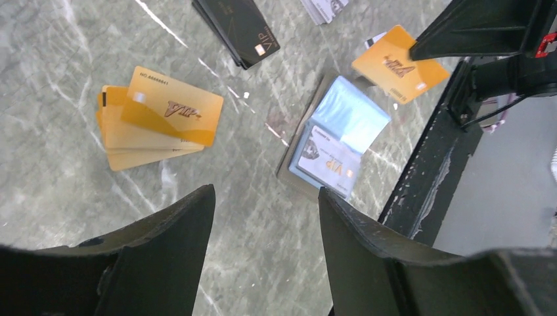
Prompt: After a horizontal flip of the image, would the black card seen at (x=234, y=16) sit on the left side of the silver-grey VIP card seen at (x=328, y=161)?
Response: no

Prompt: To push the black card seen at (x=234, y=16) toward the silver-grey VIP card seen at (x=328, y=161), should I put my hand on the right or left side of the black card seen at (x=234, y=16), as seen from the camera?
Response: left

